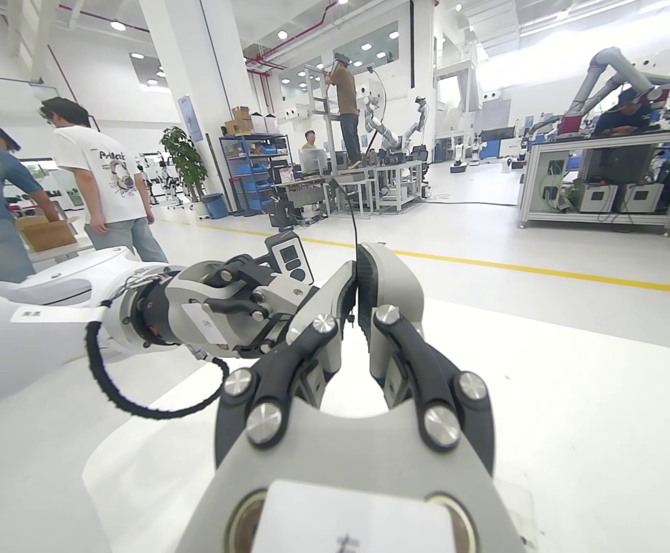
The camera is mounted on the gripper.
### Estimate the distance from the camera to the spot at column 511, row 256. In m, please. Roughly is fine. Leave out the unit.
2.2

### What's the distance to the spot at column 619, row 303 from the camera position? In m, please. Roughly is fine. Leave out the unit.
1.5

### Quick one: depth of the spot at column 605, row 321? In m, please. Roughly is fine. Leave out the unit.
1.4

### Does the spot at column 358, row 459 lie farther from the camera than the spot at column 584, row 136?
no

